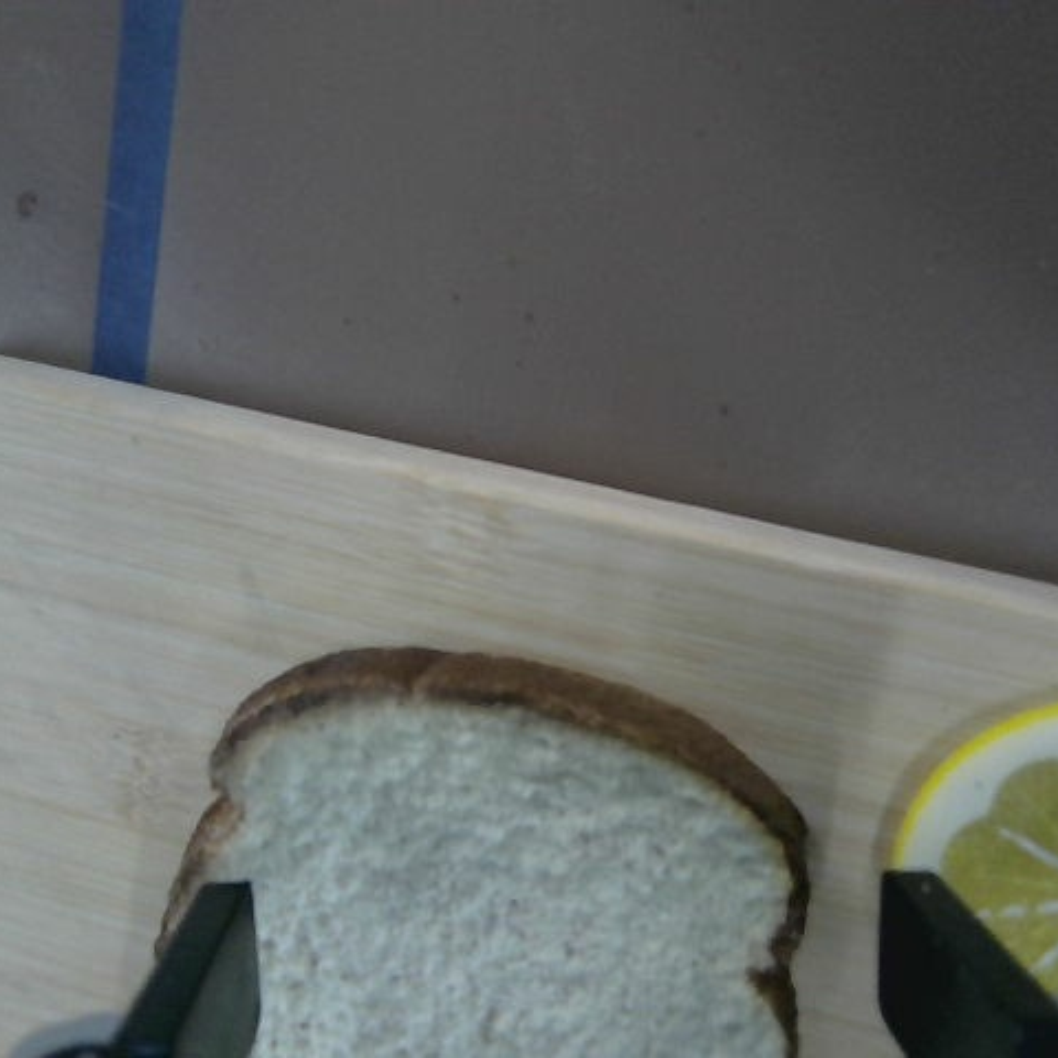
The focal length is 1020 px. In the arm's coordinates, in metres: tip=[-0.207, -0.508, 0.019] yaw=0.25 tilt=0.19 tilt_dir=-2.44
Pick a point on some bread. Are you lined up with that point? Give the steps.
Bread: pixel (503, 854)
Going straight down, the gripper lands at: (562, 905)
Error right in the image: about -0.007 m
Error up in the image: about 0.012 m
Image right, in the arm's axes = (cos(yaw), sin(yaw)) = (cos(0.25), sin(0.25)) = (0.969, 0.247)
Image up, in the arm's axes = (-sin(yaw), cos(yaw)) = (-0.247, 0.969)
Move = error right * image right + error up * image up = -0.007 * (0.969, 0.247) + 0.012 * (-0.247, 0.969) = (-0.010, 0.010) m
Goal = tip + move = (-0.207, -0.508) + (-0.010, 0.010) = (-0.217, -0.498) m
Length of the move = sqrt((-0.010)^2 + 0.010^2) = 0.014 m
Lined up (within 0.02 m)? 0.014 < 0.02, so yes
